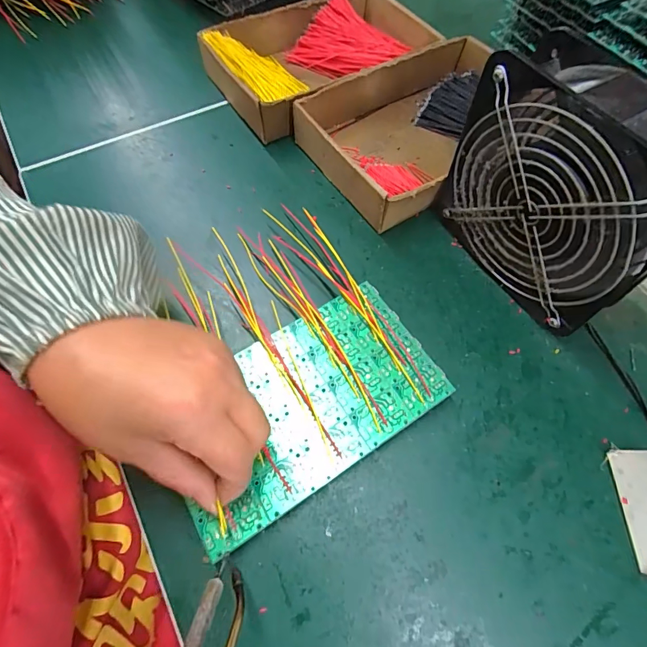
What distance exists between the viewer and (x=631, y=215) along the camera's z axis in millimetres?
208

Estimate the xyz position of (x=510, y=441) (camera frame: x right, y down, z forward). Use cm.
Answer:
(12.6, 7.8, 27.6)

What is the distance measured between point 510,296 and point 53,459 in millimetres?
323

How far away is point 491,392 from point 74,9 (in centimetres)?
67.0

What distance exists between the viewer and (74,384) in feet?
0.621

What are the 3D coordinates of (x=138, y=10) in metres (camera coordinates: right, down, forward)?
(-0.246, -0.419, 0.530)

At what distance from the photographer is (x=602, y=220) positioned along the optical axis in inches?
8.77

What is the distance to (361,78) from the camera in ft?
1.277

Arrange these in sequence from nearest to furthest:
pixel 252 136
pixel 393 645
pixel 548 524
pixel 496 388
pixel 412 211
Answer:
pixel 393 645 < pixel 548 524 < pixel 496 388 < pixel 412 211 < pixel 252 136

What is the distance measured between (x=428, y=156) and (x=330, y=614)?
377 mm

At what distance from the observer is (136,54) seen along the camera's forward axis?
0.489 meters

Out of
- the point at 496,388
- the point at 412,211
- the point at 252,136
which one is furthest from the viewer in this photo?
the point at 252,136

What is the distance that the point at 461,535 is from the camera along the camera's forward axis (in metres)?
0.252

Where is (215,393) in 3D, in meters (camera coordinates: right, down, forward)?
(-0.049, 0.032, 0.194)

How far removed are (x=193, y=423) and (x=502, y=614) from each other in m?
0.202

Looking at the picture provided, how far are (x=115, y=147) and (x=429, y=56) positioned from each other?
0.346m

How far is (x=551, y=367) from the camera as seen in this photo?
11.79 inches

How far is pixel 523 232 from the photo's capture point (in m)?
0.280

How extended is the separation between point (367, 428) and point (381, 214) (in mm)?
171

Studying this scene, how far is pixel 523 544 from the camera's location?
0.819ft

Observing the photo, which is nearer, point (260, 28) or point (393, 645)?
point (393, 645)

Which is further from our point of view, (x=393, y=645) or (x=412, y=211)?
(x=412, y=211)

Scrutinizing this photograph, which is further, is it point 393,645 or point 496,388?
point 496,388
